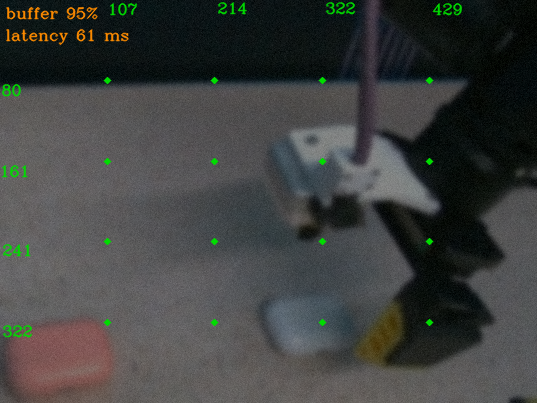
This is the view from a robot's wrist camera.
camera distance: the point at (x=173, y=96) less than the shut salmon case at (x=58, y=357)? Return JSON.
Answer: {"estimate": false}
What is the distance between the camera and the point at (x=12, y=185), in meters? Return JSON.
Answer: {"estimate_m": 0.435}
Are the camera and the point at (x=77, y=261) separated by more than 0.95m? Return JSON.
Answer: {"estimate": false}
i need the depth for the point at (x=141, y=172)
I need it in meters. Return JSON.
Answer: {"estimate_m": 0.491}
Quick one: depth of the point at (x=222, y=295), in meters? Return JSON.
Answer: {"estimate_m": 0.404}
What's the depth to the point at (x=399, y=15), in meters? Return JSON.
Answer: {"estimate_m": 0.296}
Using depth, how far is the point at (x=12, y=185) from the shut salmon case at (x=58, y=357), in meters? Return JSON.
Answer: {"estimate_m": 0.186}
